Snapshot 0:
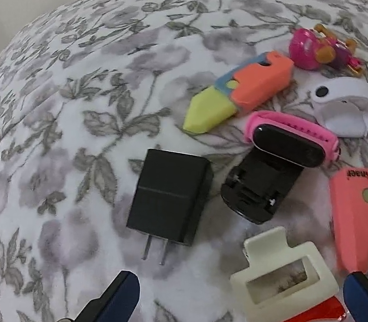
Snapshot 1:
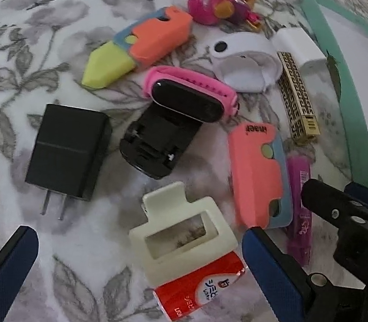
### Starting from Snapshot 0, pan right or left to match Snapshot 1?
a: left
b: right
b

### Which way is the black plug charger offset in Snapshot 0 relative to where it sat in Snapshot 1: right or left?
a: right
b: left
a

